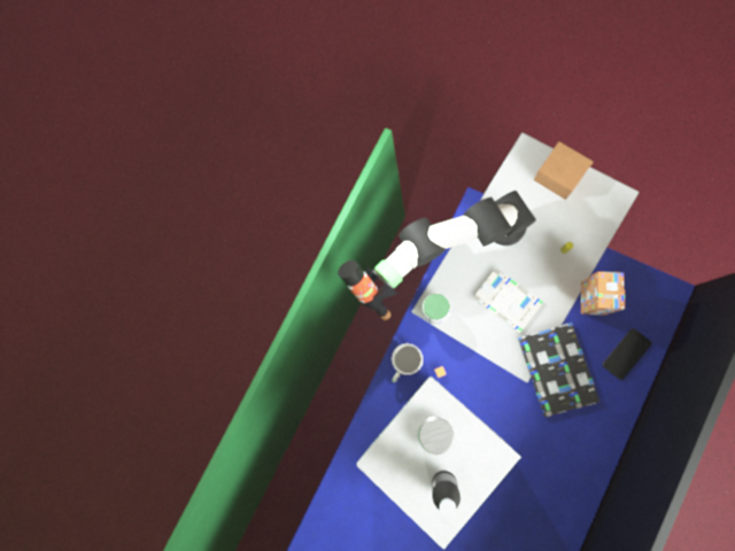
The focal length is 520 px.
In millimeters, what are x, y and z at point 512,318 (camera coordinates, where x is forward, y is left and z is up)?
(1592, -443, -131)

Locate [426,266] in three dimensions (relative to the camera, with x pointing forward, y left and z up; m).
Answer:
(2.434, -0.276, 0.040)

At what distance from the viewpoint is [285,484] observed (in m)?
2.336

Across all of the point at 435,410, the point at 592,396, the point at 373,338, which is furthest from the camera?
the point at 373,338

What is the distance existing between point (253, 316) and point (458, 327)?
1203mm

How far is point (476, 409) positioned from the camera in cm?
157.2

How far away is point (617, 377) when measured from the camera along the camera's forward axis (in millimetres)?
1533

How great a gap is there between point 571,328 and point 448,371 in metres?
0.388

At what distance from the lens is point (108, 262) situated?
2632mm

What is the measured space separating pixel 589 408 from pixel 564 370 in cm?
13.0

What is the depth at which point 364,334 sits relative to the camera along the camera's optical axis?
2413mm

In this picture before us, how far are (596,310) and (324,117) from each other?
1694 millimetres

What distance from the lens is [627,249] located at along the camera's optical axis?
2340 millimetres

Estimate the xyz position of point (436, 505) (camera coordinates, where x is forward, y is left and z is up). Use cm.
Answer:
(107.2, -14.3, -47.3)

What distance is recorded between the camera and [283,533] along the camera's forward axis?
7.548 ft

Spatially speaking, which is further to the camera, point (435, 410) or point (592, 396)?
point (592, 396)

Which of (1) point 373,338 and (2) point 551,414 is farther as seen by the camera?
(1) point 373,338

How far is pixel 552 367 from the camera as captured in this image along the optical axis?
1.551m

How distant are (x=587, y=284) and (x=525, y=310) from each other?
19.3cm

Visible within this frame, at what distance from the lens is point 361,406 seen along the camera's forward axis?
63.53 inches

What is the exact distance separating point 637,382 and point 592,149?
4.282 ft

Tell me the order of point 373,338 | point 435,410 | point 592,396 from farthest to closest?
point 373,338 → point 592,396 → point 435,410

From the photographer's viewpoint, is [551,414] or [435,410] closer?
[435,410]
